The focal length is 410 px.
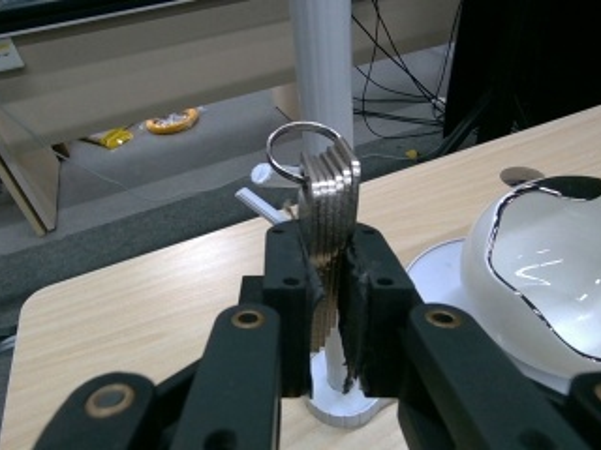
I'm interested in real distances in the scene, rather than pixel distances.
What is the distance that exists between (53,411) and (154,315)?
0.339ft

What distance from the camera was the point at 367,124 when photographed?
6.661 feet

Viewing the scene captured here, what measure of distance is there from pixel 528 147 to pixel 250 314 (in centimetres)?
56.6

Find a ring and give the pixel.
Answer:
(293, 147)

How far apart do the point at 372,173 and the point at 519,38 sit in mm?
681

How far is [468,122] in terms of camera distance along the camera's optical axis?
143.4 cm

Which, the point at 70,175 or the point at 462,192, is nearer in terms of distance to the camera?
the point at 462,192

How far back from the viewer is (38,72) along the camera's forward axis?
1.299 meters

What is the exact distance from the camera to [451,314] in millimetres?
73

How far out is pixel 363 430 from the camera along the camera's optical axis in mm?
273

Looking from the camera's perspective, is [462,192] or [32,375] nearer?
[32,375]

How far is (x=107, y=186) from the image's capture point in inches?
71.19

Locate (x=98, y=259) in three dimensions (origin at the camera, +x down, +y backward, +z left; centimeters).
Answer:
(12.4, -142.3, 71.9)

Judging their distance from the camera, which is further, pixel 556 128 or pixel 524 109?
pixel 524 109

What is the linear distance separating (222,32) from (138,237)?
811 mm

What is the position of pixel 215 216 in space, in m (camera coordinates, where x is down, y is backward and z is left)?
(-0.033, -1.566, 0.331)

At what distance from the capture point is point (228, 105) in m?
2.362

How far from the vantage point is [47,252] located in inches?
58.48
